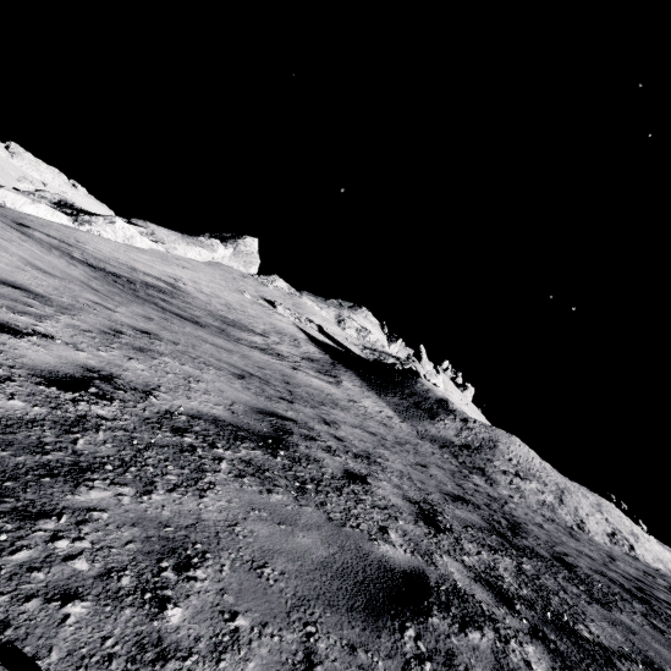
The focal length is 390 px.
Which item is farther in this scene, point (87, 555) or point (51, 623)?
point (87, 555)

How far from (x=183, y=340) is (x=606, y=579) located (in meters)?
9.35

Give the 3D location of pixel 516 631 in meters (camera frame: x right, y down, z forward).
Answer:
(1.31, 2.14, 2.77)

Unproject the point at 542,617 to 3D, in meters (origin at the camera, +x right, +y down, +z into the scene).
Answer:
(1.79, 2.45, 3.33)

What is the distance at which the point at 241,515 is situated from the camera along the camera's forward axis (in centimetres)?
249

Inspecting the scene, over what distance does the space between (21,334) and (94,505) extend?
2.68 metres

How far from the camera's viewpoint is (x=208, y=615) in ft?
5.05

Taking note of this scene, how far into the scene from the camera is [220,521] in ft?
7.54

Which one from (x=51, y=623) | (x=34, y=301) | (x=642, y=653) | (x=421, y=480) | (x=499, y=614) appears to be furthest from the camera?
(x=421, y=480)

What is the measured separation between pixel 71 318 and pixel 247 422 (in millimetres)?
2723

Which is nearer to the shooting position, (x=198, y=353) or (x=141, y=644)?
(x=141, y=644)

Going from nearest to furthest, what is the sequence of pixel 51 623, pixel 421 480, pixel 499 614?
1. pixel 51 623
2. pixel 499 614
3. pixel 421 480

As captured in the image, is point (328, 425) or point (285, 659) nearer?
point (285, 659)

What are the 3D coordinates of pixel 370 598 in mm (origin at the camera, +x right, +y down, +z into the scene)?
(205, 1534, 2219)

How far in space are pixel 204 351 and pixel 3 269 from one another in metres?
4.49

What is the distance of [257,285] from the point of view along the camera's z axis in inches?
1781

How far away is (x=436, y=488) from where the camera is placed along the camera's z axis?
24.5 feet

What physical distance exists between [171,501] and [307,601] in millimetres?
969

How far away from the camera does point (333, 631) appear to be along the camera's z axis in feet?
5.87

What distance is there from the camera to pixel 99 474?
220cm

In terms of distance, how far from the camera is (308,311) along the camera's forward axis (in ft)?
162

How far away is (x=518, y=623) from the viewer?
9.61ft

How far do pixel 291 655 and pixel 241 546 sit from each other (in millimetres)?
705
